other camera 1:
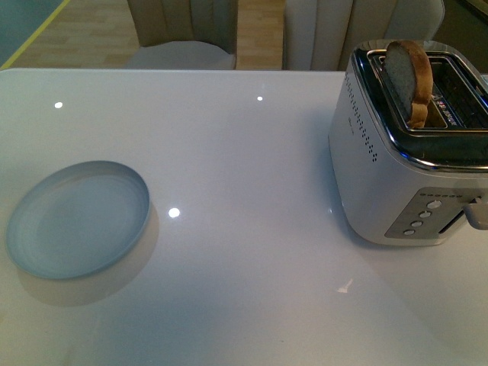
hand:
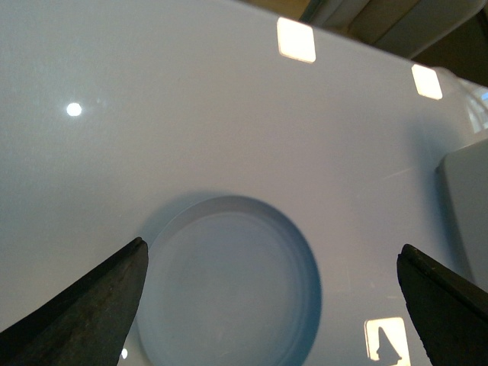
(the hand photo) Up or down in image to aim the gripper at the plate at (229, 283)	down
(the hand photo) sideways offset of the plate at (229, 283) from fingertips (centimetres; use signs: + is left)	2.3
